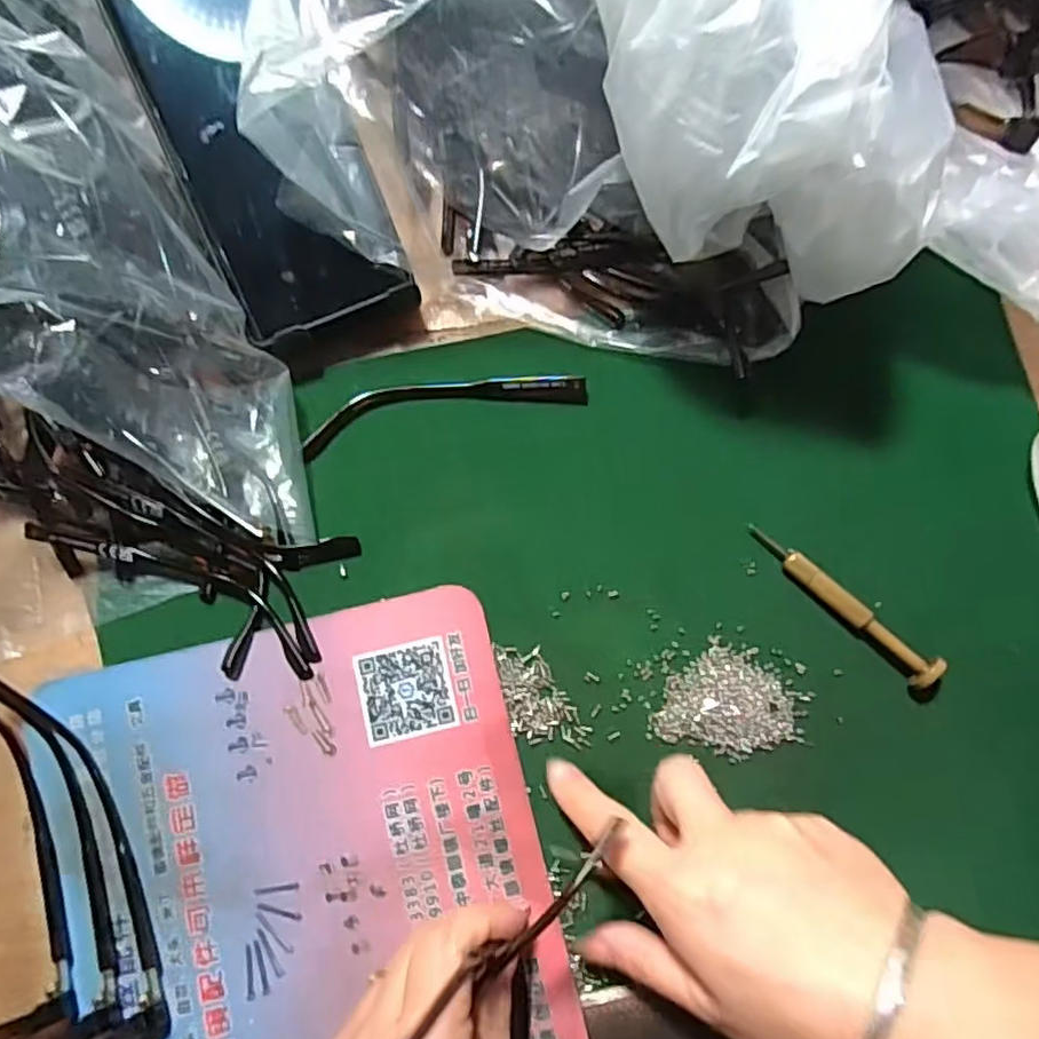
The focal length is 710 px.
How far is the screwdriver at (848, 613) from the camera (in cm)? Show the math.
Edges: (752, 526), (932, 697)
Physical span parallel to the image plane ≈ 10.4 cm
Span in the image = √((932 − 752)² + (697 − 526)²) = 248 px
Depth = focal length × physical span ÷ span in the image = 710 × 10.4 ÷ 248 = 29.8 cm
